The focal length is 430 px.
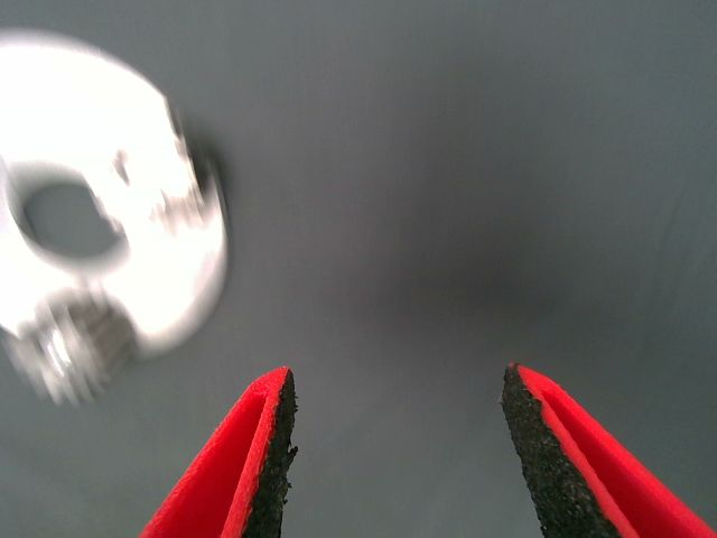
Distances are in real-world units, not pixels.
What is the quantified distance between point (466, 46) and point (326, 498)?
0.26 metres

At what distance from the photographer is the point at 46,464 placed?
0.25 m

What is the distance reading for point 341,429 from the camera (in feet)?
0.82

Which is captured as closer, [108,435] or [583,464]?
[583,464]

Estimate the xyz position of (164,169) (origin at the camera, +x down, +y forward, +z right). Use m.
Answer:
(-0.045, 0.181, -0.084)

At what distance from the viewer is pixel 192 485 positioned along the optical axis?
6.2 cm

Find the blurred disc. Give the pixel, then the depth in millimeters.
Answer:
[168, 281], 202 millimeters

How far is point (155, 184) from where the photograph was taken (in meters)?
0.18

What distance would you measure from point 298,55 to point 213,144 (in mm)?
51

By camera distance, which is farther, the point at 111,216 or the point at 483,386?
the point at 483,386

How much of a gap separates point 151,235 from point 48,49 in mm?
81

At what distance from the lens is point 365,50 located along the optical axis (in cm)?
17.2

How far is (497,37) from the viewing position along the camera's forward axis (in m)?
0.17

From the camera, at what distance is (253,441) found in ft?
0.24

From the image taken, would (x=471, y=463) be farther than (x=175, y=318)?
Yes

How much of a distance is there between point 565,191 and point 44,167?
8.99 inches

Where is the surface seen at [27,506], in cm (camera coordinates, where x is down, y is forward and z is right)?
(14.2, 26.5, -20.8)

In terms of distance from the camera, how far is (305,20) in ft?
0.55
